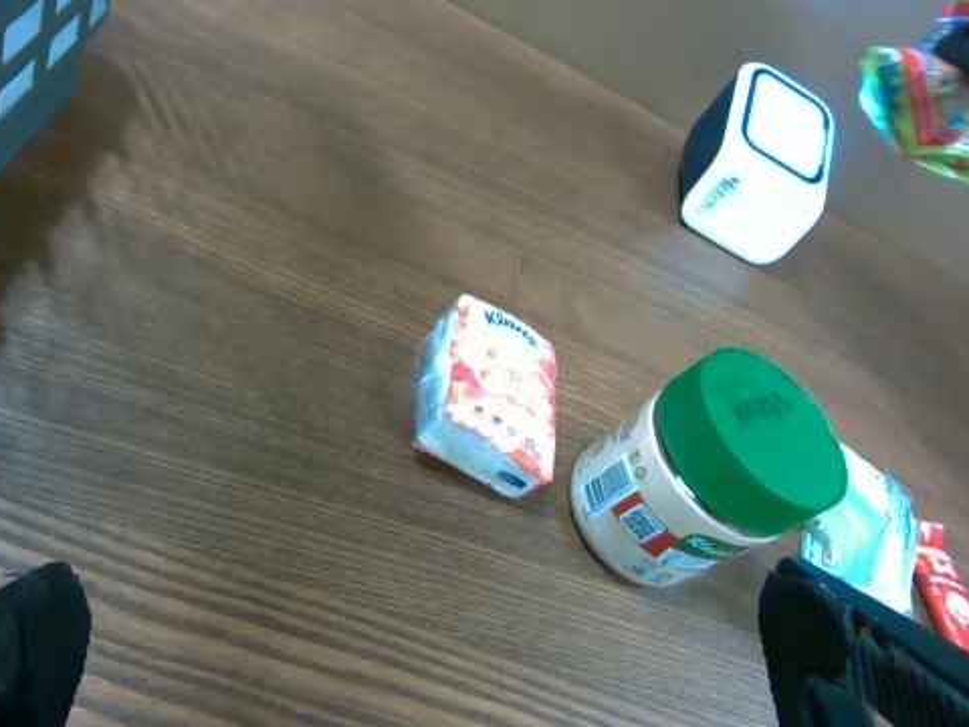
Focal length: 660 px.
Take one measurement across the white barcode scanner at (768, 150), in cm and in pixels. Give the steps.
Actual size ≈ 13.6 cm
Endpoints: (716, 241), (804, 89)
Apparent size = √((804 − 716)² + (241 − 89)²) = 176 px
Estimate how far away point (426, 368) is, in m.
0.274
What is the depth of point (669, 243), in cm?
45.7
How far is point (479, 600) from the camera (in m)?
0.239
